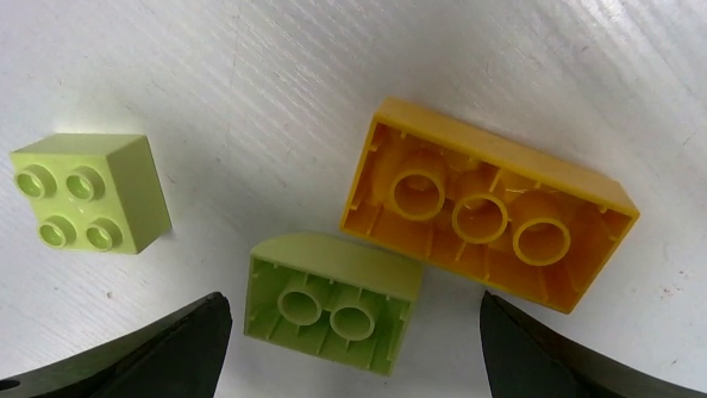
<question>does the gripper need to shift left to line up with the yellow-orange printed lego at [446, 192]
(1) Yes (2) No</question>
<answer>(2) No</answer>
<question>From the camera, how far is the yellow-orange printed lego?
(1) 114 mm (2) 163 mm</question>
<answer>(1) 114 mm</answer>
